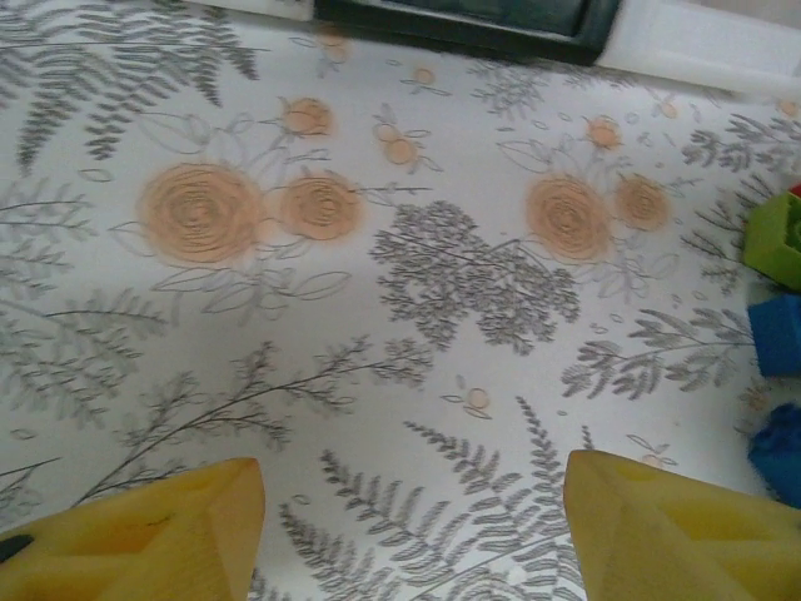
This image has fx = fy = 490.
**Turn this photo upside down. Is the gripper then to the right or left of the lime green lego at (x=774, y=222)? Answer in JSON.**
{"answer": "right"}

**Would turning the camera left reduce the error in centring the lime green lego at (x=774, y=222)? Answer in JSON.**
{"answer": "no"}

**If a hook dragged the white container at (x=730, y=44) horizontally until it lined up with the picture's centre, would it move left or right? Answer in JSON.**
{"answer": "left"}

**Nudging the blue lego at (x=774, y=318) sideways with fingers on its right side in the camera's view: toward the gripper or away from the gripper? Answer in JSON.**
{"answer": "toward the gripper"}

